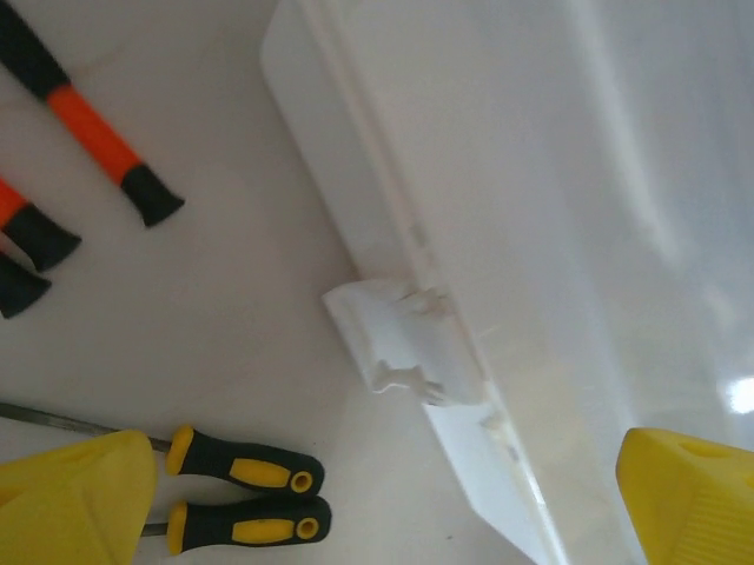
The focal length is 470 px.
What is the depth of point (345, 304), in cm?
19.7
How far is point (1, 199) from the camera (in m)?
0.137
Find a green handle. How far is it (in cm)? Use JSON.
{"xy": [276, 520], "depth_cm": 17.5}
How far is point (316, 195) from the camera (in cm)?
19.3
